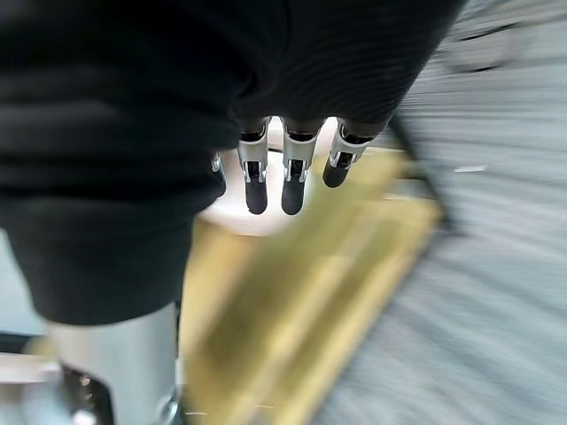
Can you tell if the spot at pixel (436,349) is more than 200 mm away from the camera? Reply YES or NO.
YES

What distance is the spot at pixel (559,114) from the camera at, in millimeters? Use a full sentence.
In camera coordinates, the spot at pixel (559,114) has a depth of 498 mm.

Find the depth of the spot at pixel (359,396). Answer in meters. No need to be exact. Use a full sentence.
The estimated depth of the spot at pixel (359,396) from the camera is 0.55 m.

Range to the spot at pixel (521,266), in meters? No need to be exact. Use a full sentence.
Seen from the camera, the spot at pixel (521,266) lies at a depth of 0.46 m.

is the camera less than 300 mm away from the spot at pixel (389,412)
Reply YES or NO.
NO

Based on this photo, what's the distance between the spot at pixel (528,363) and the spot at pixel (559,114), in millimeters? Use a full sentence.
A string stretched from the spot at pixel (528,363) to the spot at pixel (559,114) would measure 457 mm.

